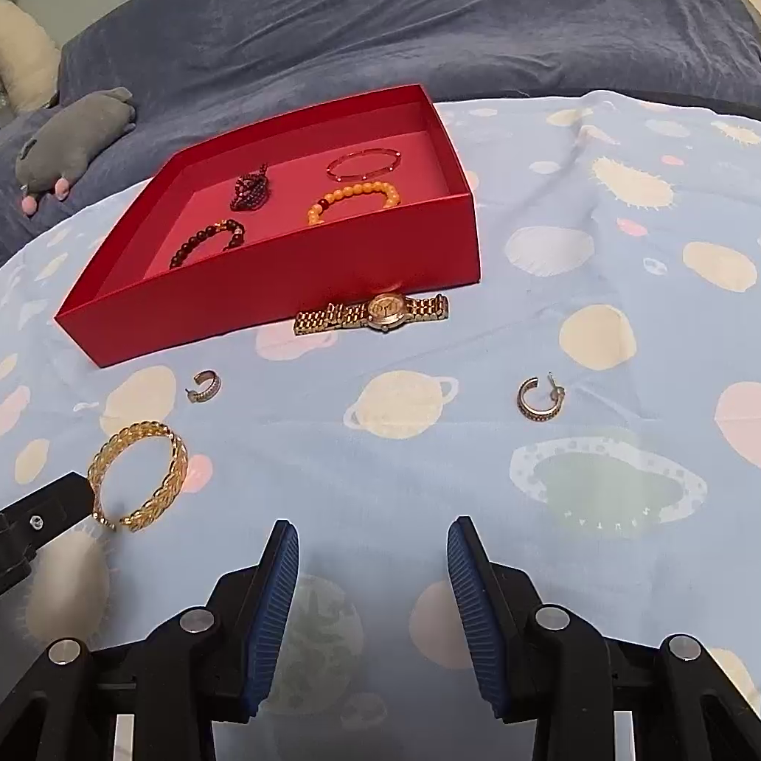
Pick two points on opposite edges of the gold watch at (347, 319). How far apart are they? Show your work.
Physical span ~ 7.6 cm
Endpoints: (294, 329), (446, 301)
Span in pixels = sqrt((446 - 294)**2 + (329 - 301)**2) = 155 px
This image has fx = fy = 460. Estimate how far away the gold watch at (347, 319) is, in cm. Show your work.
Depth = focal length * physical span / span in pixels = 460 * 7.6 / 155 = 22.6 cm
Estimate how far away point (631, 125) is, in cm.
30.1
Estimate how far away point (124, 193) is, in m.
0.50
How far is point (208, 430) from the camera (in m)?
0.20
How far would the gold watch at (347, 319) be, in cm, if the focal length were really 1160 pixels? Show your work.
Depth = focal length * physical span / span in pixels = 1160 * 7.6 / 155 = 56.9 cm
